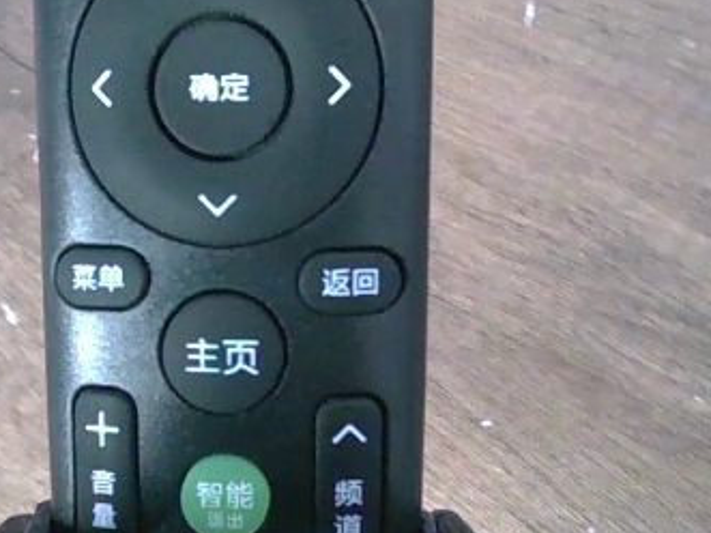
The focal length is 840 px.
Query: At what distance from the camera does the surface at (33, 286) appear in inches? Digits only.
Result: 11.1
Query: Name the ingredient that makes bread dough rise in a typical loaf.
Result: Yeast
Query: Tell me how far into the scene the surface at (172, 7) sits, measured from the camera. [inches] Digits only.
Result: 3.0
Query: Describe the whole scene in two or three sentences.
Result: A black remote control with white Chinese labels lies on a brown wood-grain surface, seen from above. It has a round navigation pad, several dark buttons and one green button near the bottom of the view. Small dark tips, probably the gripper's, show at the bottom edge on either side of it.
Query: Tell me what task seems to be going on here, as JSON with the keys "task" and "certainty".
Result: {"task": "possibly gripping or reaching for the item between the gripper tips", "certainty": "low"}
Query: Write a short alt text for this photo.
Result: Close-up of a black remote on a wooden surface
Query: I'd like the distance from the camera to the black remote control near (222, 177). [inches] Digits only.
Result: 3.0
